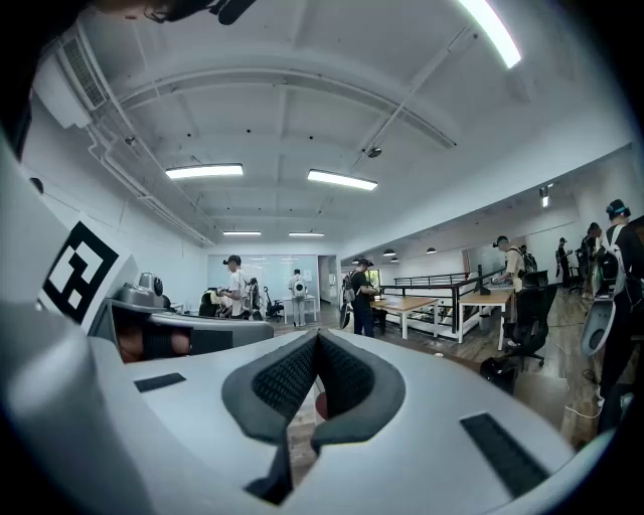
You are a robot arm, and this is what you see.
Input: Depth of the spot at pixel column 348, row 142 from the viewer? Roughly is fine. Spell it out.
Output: Eight feet.
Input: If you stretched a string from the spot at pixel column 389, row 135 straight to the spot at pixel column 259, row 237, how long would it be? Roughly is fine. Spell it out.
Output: Seventeen feet.
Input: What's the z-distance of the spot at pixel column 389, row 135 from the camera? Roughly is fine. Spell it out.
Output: Seven feet.
